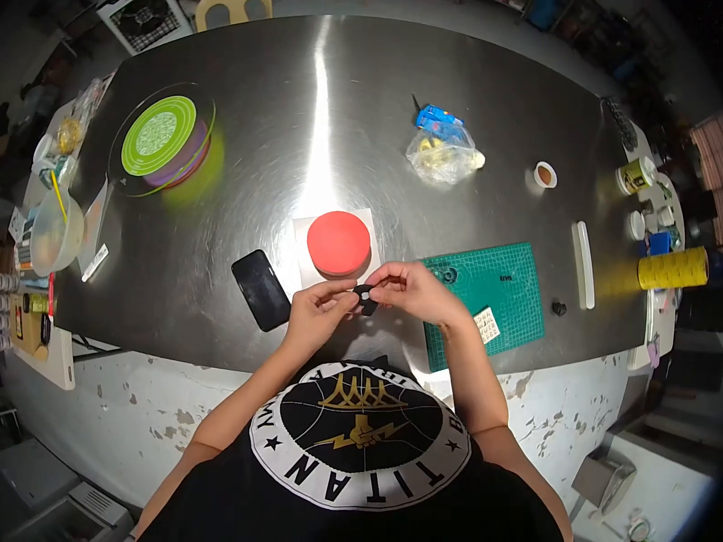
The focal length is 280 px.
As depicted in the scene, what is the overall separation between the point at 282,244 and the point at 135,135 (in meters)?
0.454

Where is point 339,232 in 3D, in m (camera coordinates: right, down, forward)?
(-0.037, -0.065, 0.469)

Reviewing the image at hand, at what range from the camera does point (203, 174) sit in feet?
1.734

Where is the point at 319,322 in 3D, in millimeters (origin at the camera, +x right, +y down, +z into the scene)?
(-50, 62, 329)

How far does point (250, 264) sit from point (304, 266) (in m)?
0.110

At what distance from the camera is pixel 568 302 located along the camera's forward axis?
1.832ft

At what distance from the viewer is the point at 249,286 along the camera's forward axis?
0.498 meters

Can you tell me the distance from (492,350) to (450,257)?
0.715 ft

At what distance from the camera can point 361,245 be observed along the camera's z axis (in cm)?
47.6

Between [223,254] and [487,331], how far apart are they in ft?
1.842

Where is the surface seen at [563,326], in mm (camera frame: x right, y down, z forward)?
(507, 131, 546)

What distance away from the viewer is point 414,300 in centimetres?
32.9

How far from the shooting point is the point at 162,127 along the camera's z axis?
427 mm

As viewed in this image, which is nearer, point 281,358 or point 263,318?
point 281,358

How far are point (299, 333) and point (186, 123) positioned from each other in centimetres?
49.1

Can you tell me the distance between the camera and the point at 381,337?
1.680 feet

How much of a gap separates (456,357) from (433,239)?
274 millimetres

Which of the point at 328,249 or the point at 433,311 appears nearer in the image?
the point at 433,311

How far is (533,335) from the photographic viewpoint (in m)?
0.537

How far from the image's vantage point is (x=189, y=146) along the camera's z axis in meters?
0.514
